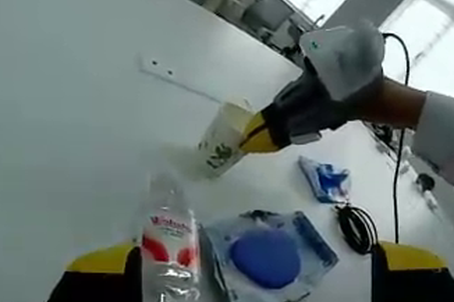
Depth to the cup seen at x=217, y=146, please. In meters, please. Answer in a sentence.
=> The depth is 0.358m.
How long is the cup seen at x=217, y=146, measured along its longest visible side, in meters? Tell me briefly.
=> 0.099m or so.
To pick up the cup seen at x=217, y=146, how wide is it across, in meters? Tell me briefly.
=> Probably around 0.052m.
